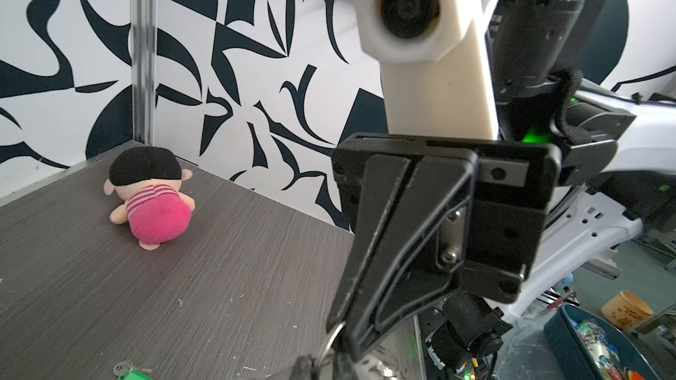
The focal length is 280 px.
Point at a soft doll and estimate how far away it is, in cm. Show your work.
Pixel: (145, 177)
Endpoints: (113, 162), (187, 226)
Size in the image = √((187 − 113)² + (226 − 162)²) = 98 px
Real size ≈ 17.0 cm
Depth = focal length × real size / size in the image = 280 × 17.0 / 98 = 48.6 cm
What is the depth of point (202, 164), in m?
0.757
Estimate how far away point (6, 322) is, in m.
0.324
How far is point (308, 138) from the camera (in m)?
0.677
